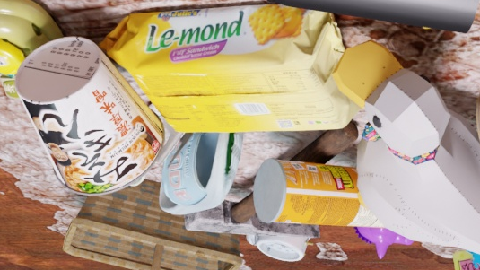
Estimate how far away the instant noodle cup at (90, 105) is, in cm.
82.2
